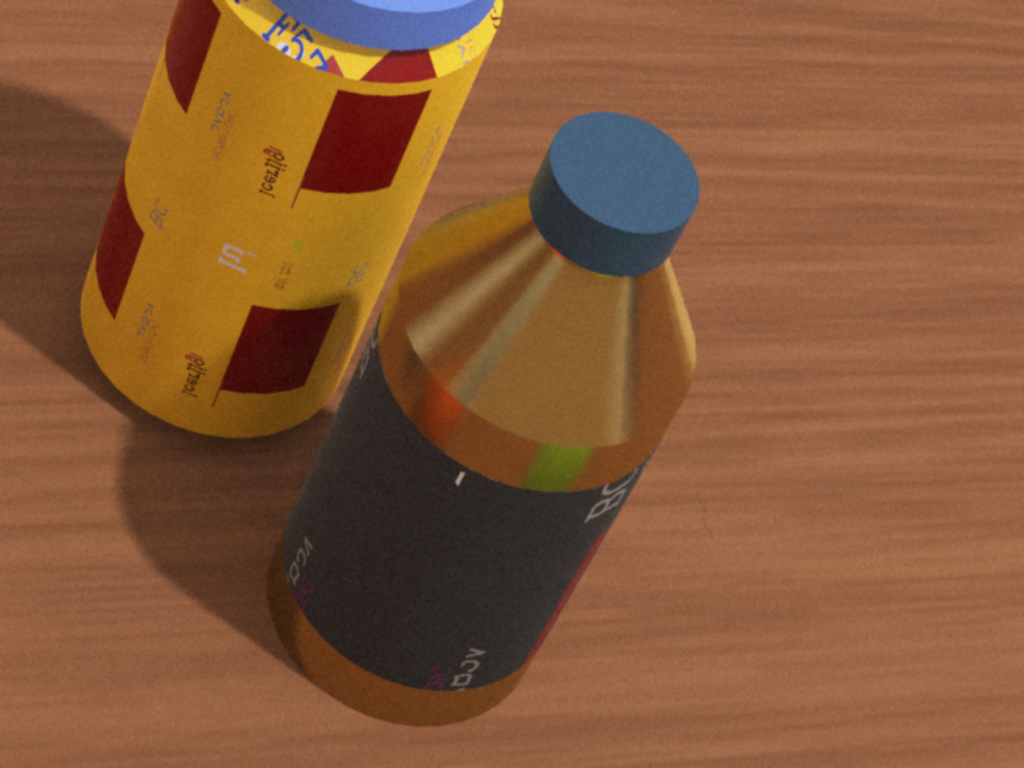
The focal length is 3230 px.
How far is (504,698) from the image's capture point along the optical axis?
28.14 inches

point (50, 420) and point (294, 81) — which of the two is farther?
point (50, 420)

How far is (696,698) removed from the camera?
73.2 centimetres

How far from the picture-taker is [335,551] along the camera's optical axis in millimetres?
675

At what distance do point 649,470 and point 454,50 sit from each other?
0.514 ft

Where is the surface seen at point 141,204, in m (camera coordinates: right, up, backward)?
(-0.079, 0.038, -0.691)

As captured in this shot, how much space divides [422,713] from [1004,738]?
5.71 inches

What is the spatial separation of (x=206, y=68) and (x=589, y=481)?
11.4 centimetres

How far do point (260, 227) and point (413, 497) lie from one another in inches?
2.71

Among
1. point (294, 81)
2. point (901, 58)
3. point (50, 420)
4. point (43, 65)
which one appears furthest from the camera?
point (901, 58)

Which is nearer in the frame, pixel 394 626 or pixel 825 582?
pixel 394 626

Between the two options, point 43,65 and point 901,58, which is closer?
point 43,65

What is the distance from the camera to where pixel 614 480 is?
64.3 cm

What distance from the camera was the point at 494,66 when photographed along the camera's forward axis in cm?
83.5

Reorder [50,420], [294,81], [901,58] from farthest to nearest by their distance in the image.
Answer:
1. [901,58]
2. [50,420]
3. [294,81]

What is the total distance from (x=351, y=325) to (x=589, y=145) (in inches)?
4.68

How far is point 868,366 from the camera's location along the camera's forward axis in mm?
812

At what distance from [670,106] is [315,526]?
0.212m

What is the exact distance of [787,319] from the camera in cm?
81.3

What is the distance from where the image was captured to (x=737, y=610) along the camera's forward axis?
2.464ft

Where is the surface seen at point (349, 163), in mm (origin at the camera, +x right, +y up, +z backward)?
(-33, 45, -657)

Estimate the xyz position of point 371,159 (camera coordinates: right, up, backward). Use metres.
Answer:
(-0.029, 0.046, -0.658)

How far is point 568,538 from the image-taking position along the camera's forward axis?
0.655m
